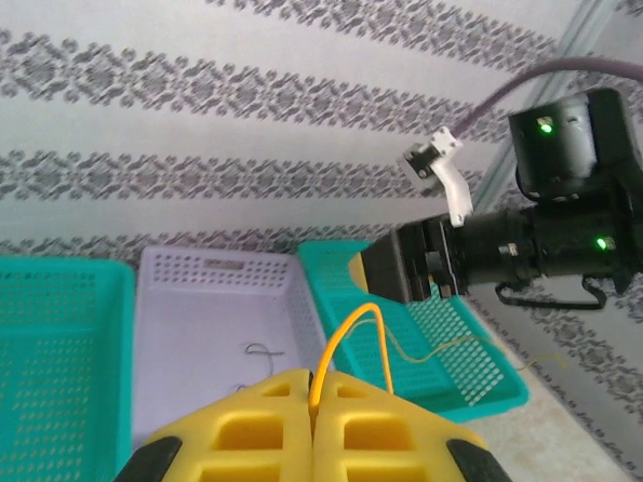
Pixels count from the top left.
Which is at less depth: pixel x=507, y=281 or pixel x=61, y=451?
In the depth comparison of pixel x=507, y=281 and pixel x=61, y=451, the closer one is pixel x=507, y=281.

Which is at less depth: pixel x=171, y=61 or pixel x=458, y=276?
In the depth comparison of pixel x=171, y=61 and pixel x=458, y=276, the closer one is pixel x=458, y=276.

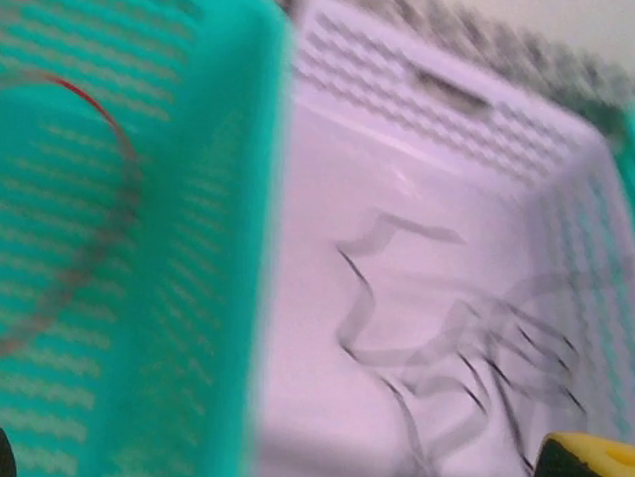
Which is at less depth: pixel x=528, y=62 or pixel x=7, y=135?
In the depth comparison of pixel x=528, y=62 and pixel x=7, y=135, the closer one is pixel x=7, y=135.

Which is at less depth: pixel x=528, y=386 or pixel x=572, y=70?
In the depth comparison of pixel x=528, y=386 and pixel x=572, y=70, the closer one is pixel x=528, y=386.

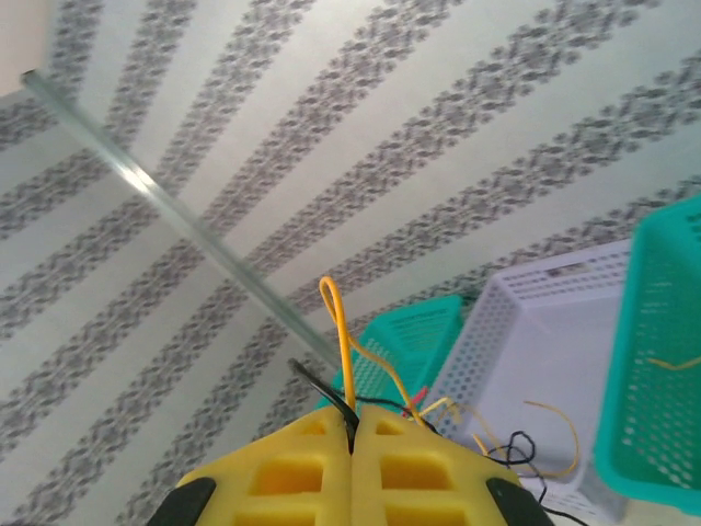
Which is at less depth: pixel x=47, y=225 or pixel x=174, y=191?
In the depth comparison of pixel x=47, y=225 and pixel x=174, y=191, the closer one is pixel x=47, y=225.

Which is at less depth: pixel x=287, y=380 or pixel x=463, y=90?
In the depth comparison of pixel x=287, y=380 and pixel x=463, y=90, the closer one is pixel x=463, y=90.

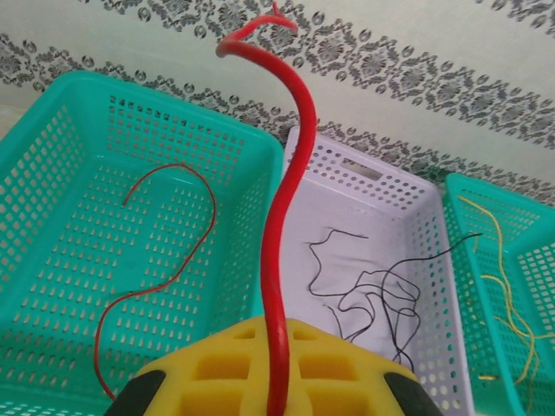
Which is at less depth: pixel x=147, y=238 or pixel x=86, y=327?
In the depth comparison of pixel x=147, y=238 and pixel x=86, y=327, the closer one is pixel x=86, y=327.

Which is at less depth: pixel x=525, y=330 or pixel x=436, y=373?
In the depth comparison of pixel x=525, y=330 and pixel x=436, y=373, the closer one is pixel x=436, y=373.

